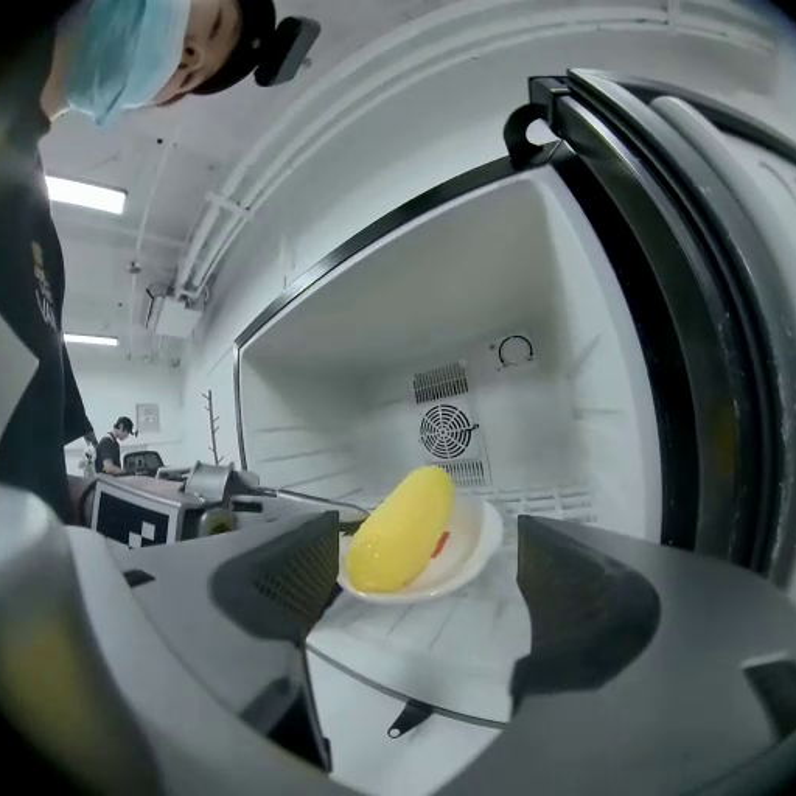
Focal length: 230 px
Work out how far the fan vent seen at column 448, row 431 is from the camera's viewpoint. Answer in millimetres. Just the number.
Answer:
339
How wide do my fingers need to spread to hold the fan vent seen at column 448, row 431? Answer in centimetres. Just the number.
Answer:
7.9
